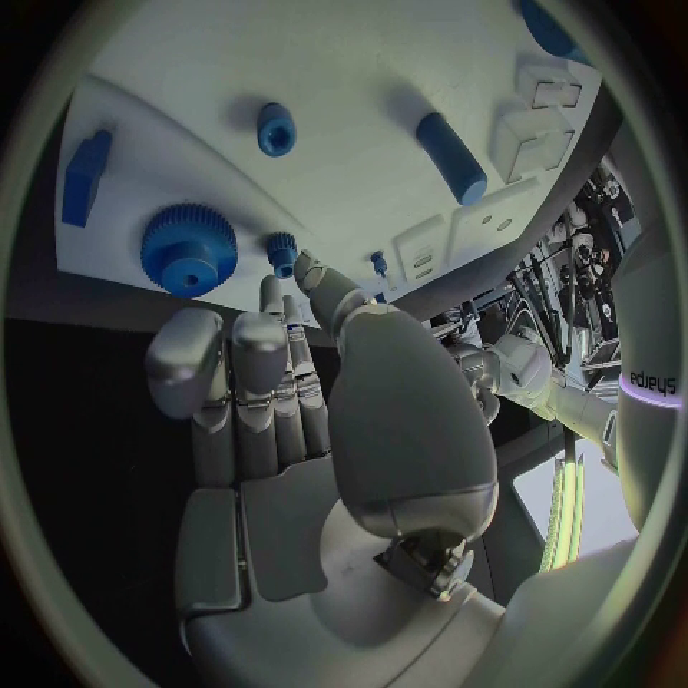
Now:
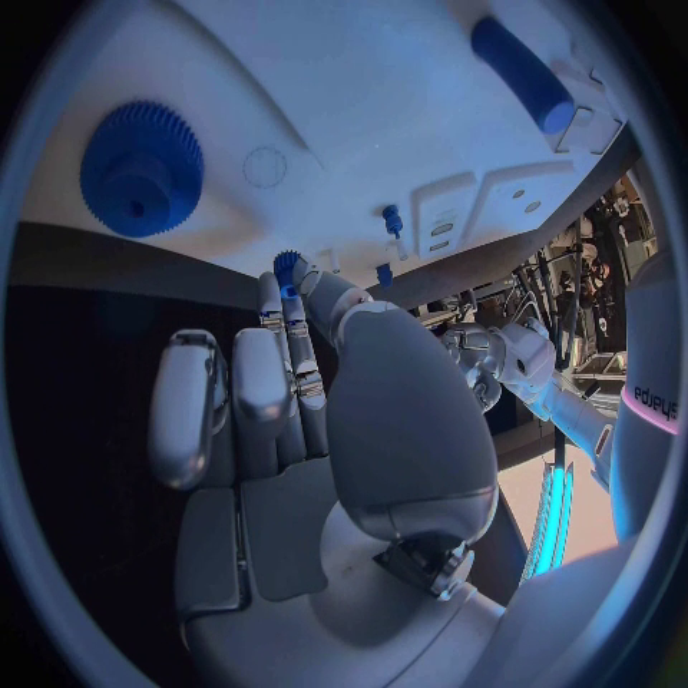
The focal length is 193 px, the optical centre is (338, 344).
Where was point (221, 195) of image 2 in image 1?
[247, 262]
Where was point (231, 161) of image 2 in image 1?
[255, 240]
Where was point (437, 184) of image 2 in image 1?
[412, 229]
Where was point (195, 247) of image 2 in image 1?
[224, 297]
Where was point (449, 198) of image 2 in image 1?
[423, 238]
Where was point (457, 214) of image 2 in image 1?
[434, 247]
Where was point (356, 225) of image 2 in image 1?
[350, 270]
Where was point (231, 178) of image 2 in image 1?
[254, 250]
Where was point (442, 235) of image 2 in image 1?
[424, 265]
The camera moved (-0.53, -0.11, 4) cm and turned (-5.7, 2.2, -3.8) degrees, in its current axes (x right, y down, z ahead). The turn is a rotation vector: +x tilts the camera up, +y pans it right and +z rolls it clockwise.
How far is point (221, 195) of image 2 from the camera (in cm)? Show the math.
Same point in image 1: (247, 262)
Lens distortion: too large to triangulate
Depth ≈ 8.4 cm
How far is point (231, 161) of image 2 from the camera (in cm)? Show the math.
Same point in image 1: (255, 240)
Lens distortion: too large to triangulate
Depth ≈ 6.9 cm
